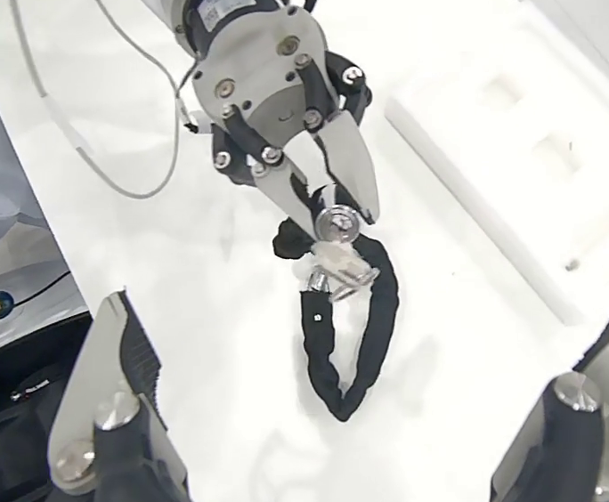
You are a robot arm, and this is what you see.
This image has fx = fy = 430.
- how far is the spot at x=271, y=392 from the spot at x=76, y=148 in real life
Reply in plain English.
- That's roughly 0.34 metres.
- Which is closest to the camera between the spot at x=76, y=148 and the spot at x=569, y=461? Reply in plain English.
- It looks like the spot at x=569, y=461 is nearer.
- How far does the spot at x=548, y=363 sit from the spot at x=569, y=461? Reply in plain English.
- About 0.39 metres.
